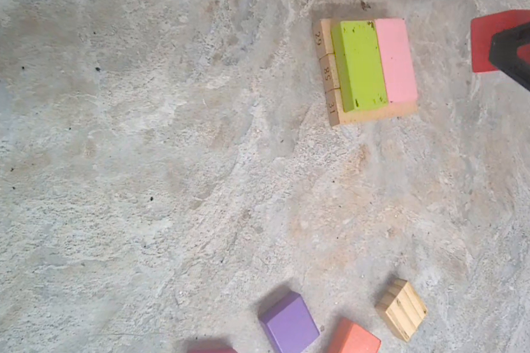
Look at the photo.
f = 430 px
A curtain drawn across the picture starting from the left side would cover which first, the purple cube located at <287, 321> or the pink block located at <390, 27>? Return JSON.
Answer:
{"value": "the purple cube"}
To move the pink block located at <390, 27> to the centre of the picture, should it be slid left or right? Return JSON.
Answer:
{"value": "left"}
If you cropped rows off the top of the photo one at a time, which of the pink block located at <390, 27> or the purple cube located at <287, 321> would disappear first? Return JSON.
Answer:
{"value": "the pink block"}
